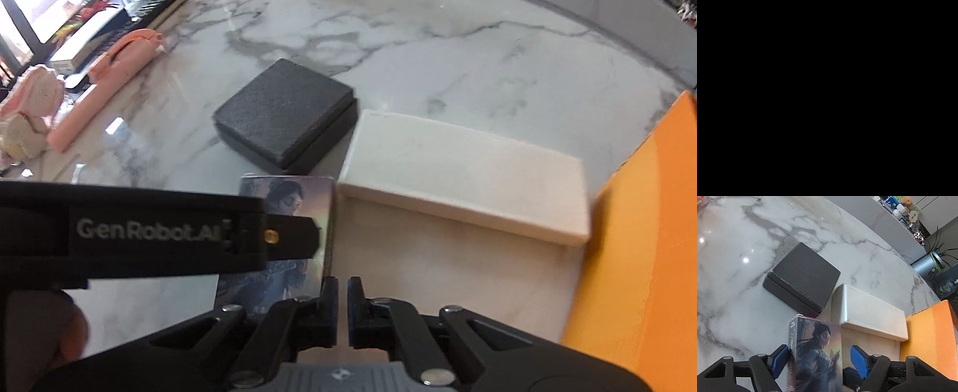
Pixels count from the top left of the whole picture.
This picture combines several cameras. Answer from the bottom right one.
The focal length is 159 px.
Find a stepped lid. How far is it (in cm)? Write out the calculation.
Location: (803, 277)
Opposite edges: (778, 262), (829, 298)
Apparent span = √((829 − 778)² + (298 − 262)²) = 62 px
True span ≈ 7.0 cm
Depth = focal length × true span ÷ apparent span = 159 × 7.0 ÷ 62 = 18.0 cm
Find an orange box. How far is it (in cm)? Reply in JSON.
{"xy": [932, 339], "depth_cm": 21.1}
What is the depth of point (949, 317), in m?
0.196
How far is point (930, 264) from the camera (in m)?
1.425
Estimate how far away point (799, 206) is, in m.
0.289
